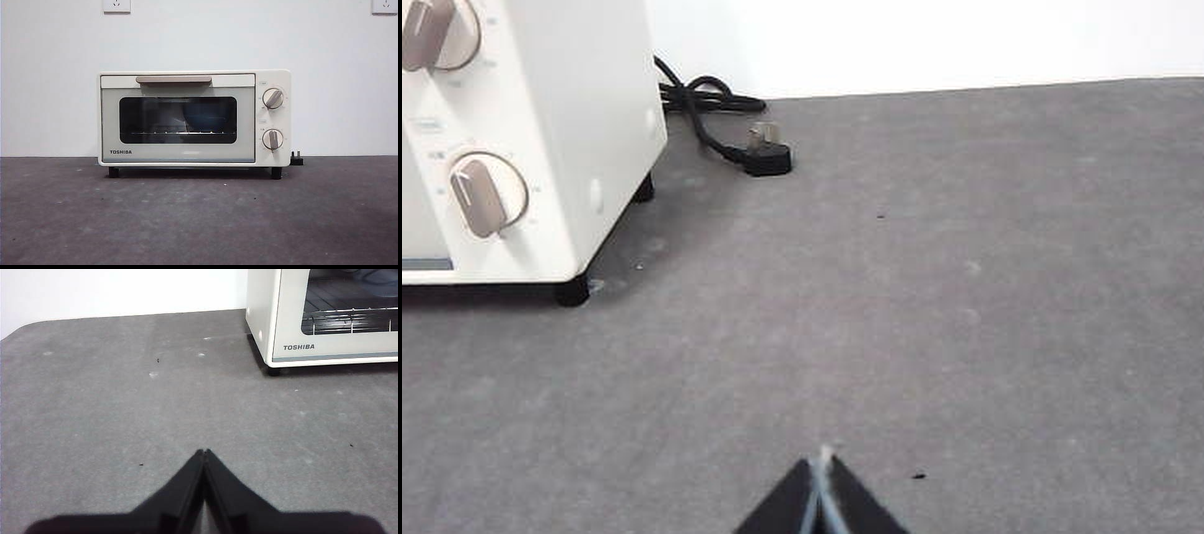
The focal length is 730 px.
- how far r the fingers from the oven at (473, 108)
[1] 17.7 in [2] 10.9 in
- 2
